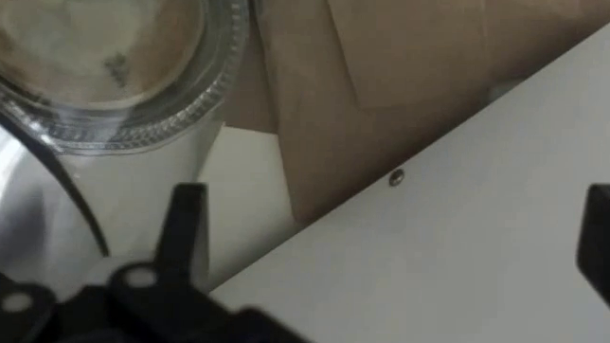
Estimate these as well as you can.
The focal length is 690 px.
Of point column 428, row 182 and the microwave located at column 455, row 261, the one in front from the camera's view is the microwave located at column 455, row 261.
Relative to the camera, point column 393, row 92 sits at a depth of 332 mm.
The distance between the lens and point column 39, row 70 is 280 mm.
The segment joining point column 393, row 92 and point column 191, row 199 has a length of 203 mm.
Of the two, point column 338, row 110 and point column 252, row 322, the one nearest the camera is point column 252, row 322.
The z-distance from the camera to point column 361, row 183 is 371 mm.
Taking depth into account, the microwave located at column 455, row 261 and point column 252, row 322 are 191 mm apart.
